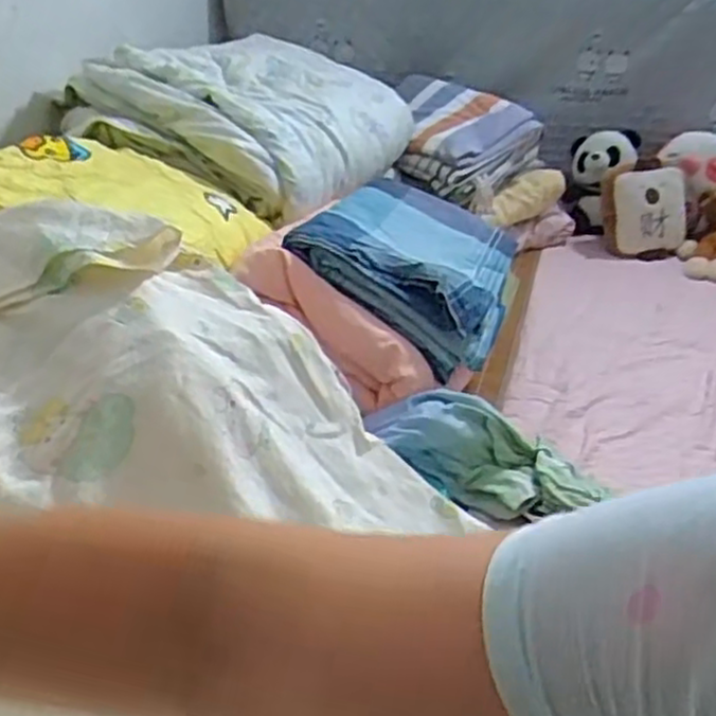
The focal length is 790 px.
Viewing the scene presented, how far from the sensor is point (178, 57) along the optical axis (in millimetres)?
1284

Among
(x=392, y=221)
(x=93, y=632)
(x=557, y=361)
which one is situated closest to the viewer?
(x=93, y=632)

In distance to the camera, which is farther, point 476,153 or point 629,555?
point 476,153

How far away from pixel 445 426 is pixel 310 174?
501mm

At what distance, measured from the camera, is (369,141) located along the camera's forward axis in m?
1.42

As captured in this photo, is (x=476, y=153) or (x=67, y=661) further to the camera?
(x=476, y=153)

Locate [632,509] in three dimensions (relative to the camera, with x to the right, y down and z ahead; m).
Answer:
(0.087, 0.048, 0.250)

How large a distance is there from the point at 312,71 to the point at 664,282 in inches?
32.22

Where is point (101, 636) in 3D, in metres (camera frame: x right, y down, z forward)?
(-0.099, 0.107, 0.304)

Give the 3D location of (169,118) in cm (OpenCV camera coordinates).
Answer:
(-28.4, -36.2, 118.7)

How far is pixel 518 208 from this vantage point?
1.67 m

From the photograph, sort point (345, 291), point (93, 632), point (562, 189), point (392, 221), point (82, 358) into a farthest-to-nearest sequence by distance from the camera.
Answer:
point (562, 189)
point (392, 221)
point (345, 291)
point (82, 358)
point (93, 632)

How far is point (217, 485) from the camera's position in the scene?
21.53 inches

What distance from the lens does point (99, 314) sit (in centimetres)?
56.5

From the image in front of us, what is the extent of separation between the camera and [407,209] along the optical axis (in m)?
1.23

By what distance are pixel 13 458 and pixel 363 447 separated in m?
0.29

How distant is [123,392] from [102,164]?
23.92 inches

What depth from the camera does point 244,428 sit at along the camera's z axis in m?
0.57

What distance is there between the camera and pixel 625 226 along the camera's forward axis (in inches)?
66.53

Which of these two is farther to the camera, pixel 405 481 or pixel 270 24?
pixel 270 24

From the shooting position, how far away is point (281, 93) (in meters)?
1.34

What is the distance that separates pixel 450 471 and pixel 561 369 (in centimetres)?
43.3

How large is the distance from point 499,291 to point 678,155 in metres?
0.90
